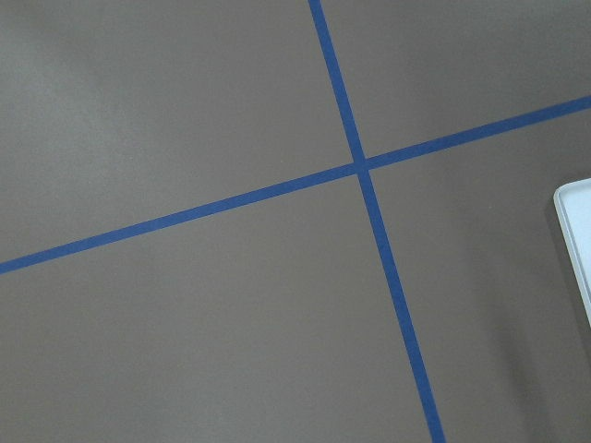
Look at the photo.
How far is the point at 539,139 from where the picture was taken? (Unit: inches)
13.6 inches
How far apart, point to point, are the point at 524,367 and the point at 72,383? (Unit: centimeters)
37.8 centimeters
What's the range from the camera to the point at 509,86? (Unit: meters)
0.352 meters
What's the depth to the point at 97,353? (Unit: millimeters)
378 millimeters
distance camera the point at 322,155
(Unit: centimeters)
36.8 centimeters
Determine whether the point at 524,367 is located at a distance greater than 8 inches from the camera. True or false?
true
